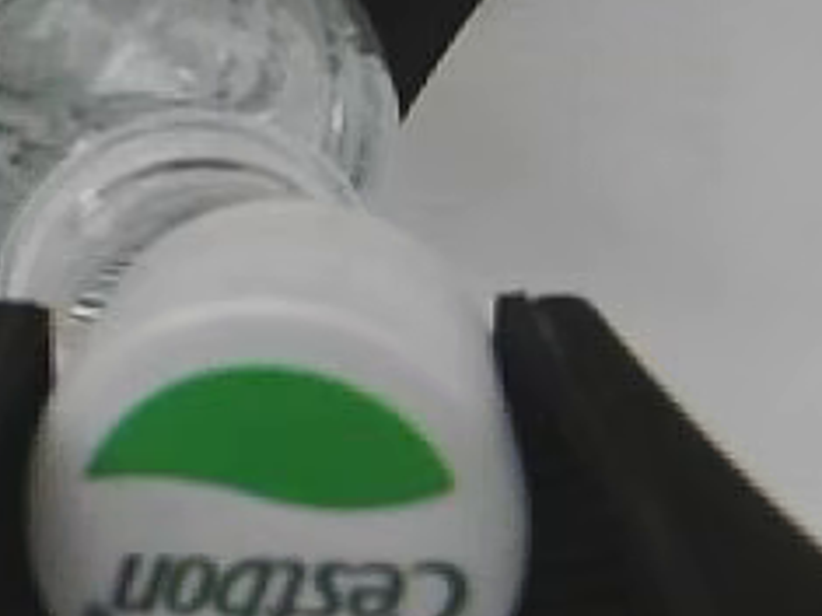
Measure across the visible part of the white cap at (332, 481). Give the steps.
Real size ≈ 2.9 cm
Edges: (33, 481), (519, 481)
Apparent size = 519 - 33 = 486 px
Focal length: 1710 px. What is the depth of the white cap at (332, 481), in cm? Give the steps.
Distance = focal length × real size / apparent size = 1710 × 2.9 / 486 = 10.2 cm
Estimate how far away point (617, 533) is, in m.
0.09
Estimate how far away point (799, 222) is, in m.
0.33
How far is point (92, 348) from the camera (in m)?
0.10
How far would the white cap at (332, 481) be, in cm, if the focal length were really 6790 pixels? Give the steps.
Distance = focal length × real size / apparent size = 6790 × 2.9 / 486 = 40.5 cm
